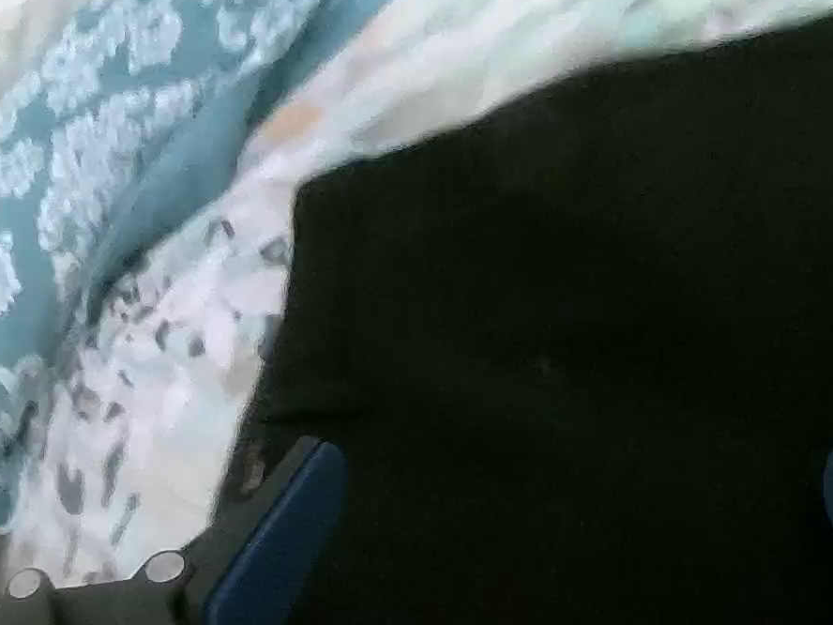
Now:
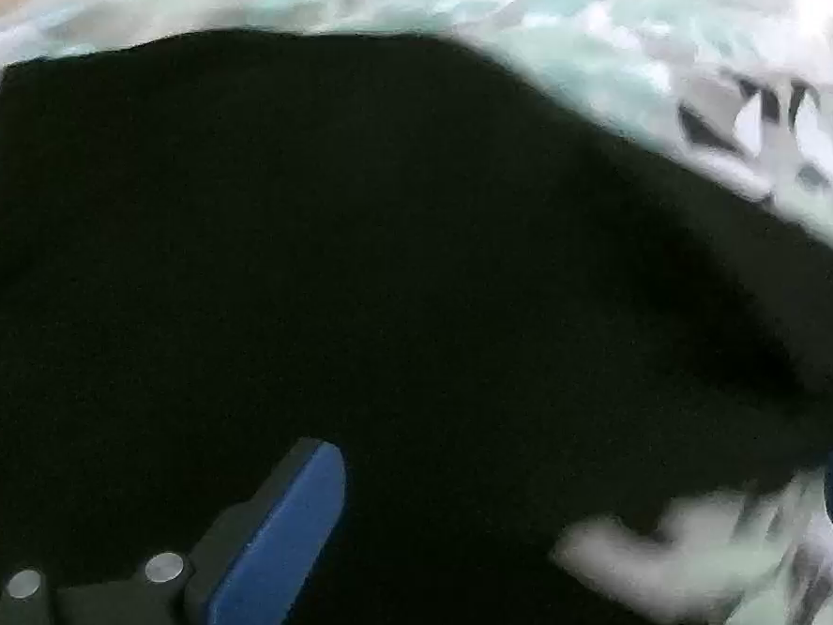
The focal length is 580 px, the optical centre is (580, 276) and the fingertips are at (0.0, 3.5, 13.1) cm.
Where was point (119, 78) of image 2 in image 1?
[460, 157]
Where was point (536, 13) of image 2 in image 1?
out of view
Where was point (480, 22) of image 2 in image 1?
out of view
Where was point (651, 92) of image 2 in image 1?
out of view
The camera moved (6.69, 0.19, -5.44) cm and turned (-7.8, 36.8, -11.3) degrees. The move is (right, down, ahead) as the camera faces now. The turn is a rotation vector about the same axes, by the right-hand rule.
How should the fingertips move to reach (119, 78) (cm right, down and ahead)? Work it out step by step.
Same point in image 1: (460, 157)
Lens distortion: too large to triangulate
Depth by eye ≈ 19.0 cm
Right of the camera ≈ -21.1 cm
Down from the camera ≈ -9.0 cm
Offset = (right, down, depth) − fingertips = (-21.1, -9.0, 19.0) − (0.0, 3.5, 13.1) = (-21.1, -12.5, 5.9) cm
Between the fingers? no
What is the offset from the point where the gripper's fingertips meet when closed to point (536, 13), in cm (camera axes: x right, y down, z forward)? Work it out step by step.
Same point in image 1: out of view, so can't triangulate
Depth by eye ≈ 29.5 cm
Right of the camera ≈ -2.5 cm
Down from the camera ≈ -14.4 cm
Offset = (right, down, depth) − fingertips = (-2.5, -14.4, 29.5) − (0.0, 3.5, 13.1) = (-2.5, -17.9, 16.4) cm
Between the fingers? no
